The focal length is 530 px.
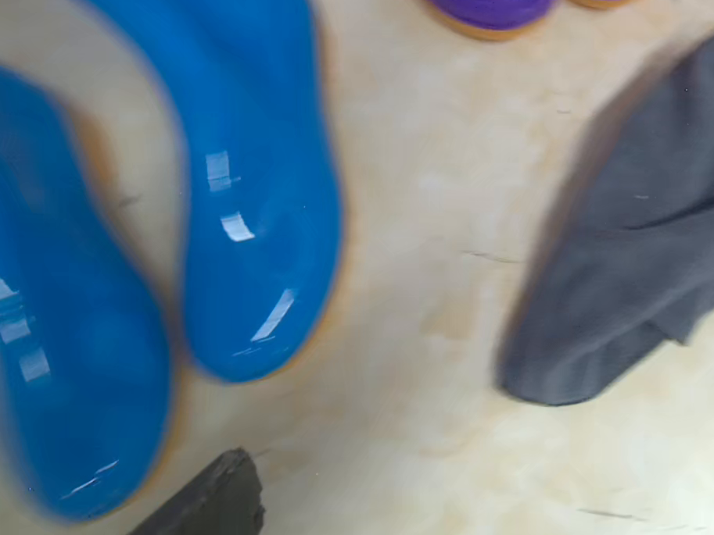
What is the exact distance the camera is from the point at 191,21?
25.6cm

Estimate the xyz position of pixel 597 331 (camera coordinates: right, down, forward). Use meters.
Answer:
(0.124, 0.032, 0.257)

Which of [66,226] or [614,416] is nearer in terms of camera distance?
[614,416]

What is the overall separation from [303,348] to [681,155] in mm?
238

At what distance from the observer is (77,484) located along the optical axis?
0.962 feet

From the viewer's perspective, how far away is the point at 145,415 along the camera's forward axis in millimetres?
302

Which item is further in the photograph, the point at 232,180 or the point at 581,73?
the point at 581,73

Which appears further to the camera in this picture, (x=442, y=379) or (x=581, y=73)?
(x=581, y=73)

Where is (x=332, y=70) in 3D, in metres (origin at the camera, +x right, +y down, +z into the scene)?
(-0.015, -0.129, 0.367)

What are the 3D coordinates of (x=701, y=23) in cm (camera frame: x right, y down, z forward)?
(24.2, -16.2, 31.0)

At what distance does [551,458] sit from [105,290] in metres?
0.24

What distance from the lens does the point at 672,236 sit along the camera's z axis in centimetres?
25.0

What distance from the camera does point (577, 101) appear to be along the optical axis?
0.32m

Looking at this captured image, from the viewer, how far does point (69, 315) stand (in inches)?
11.75

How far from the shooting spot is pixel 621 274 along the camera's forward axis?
256 mm

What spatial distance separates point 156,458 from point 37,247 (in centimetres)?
11.2

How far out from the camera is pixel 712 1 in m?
0.31

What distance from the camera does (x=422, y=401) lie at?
0.976 feet

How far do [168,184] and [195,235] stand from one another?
9.8 centimetres

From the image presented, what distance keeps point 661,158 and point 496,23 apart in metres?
0.14

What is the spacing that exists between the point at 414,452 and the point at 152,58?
0.711 feet
